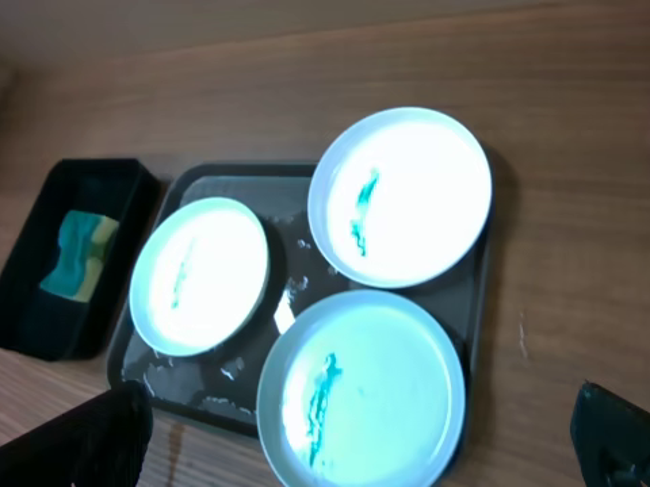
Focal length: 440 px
lateral correction for the blue plate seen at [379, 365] - 15 millimetres right
approach-axis distance from the fingertips to the blue plate - 241 millimetres
